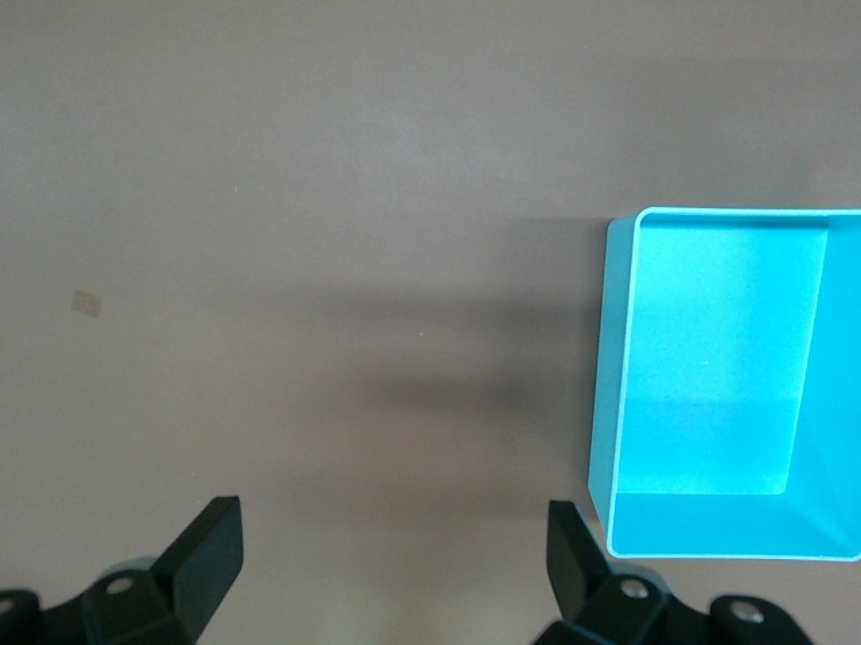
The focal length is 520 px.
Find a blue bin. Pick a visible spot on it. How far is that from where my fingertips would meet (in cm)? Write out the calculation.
Where the fingertips would meet: pixel (399, 513), depth ≈ 16.4 cm
Blue bin: pixel (728, 429), depth ≈ 56.0 cm
Ahead = object depth - fingertip depth = 56.0 - 16.4 = 39.6 cm
Right of the fingertips ≈ 33.0 cm
Down from the fingertips ≈ 5.4 cm
Total distance = √(ahead² + right² + down²) = √(39.6² + 33.0² + 5.4²) = 51.8 cm
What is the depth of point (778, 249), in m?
0.521
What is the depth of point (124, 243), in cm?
53.4
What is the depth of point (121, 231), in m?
0.531
